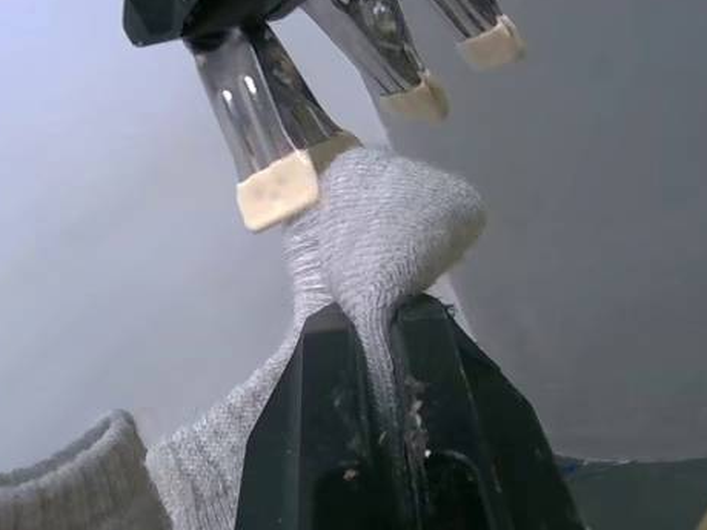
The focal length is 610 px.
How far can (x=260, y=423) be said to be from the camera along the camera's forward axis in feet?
0.247

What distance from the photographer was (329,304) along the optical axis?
0.323 ft

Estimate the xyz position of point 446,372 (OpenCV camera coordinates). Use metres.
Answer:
(0.011, 0.013, 0.075)

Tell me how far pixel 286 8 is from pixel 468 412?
0.096 m

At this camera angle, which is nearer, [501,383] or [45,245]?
[501,383]

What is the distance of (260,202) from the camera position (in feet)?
0.390

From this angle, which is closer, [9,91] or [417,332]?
[417,332]

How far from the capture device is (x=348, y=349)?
8.2 centimetres

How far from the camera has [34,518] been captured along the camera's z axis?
0.361 feet

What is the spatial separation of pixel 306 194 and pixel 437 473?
0.196 feet

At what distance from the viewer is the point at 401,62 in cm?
17.1

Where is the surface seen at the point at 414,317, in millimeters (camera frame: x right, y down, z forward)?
(9, 8, 87)

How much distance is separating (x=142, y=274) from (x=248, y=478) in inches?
27.86

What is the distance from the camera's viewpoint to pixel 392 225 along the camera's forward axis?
0.100 m

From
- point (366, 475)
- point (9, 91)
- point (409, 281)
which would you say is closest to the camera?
point (366, 475)

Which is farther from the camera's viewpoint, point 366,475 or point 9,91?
point 9,91

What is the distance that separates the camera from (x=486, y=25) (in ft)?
0.591

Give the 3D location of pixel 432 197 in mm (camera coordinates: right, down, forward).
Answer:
(14, -11, 105)

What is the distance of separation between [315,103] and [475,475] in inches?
3.44

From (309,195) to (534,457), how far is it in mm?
62

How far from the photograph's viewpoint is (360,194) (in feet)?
0.348

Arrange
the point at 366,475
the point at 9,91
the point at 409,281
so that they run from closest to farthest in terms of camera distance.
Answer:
the point at 366,475 < the point at 409,281 < the point at 9,91
